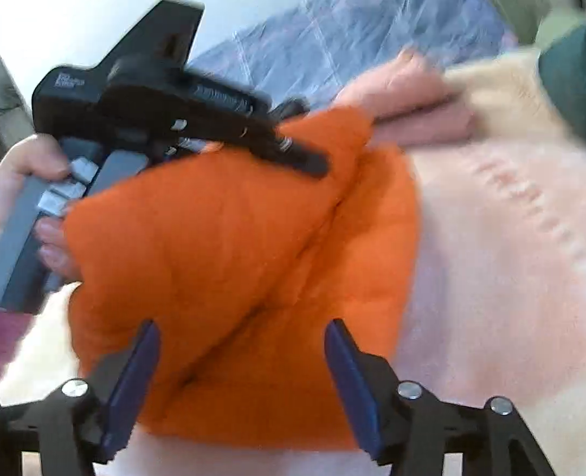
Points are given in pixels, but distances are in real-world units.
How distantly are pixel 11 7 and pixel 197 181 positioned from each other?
2.556m

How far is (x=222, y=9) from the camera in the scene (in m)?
1.187

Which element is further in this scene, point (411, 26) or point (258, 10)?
point (258, 10)

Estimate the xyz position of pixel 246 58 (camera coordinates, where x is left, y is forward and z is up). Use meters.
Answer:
(0.161, 1.167, 0.702)

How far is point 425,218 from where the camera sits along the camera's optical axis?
0.934ft

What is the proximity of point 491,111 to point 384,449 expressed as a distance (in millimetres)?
700

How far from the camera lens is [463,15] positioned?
0.848 meters

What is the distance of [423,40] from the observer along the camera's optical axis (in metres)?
0.923

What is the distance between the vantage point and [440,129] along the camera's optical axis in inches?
16.75

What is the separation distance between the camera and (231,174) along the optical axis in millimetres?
168

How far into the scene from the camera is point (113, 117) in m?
0.144

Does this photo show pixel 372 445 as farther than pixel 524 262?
No

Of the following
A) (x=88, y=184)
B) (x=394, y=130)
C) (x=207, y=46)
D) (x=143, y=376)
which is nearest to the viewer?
(x=143, y=376)

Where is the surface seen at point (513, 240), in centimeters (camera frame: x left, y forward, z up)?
(-16.6, 21.0, -0.1)

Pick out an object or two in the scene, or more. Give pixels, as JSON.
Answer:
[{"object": "orange jacket", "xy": [240, 247]}]

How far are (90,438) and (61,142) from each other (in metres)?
0.159

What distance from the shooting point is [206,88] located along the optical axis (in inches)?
5.87

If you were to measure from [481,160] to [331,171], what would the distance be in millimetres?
211
